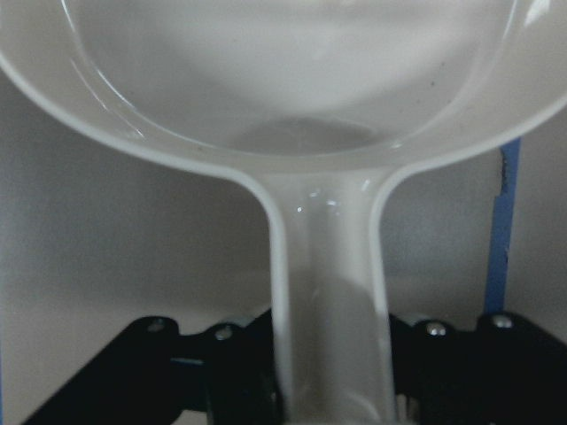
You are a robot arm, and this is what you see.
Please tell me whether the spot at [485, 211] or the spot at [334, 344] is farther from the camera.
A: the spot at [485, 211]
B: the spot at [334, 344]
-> A
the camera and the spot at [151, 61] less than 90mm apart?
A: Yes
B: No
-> B
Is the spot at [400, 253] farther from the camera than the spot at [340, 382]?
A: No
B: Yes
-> B
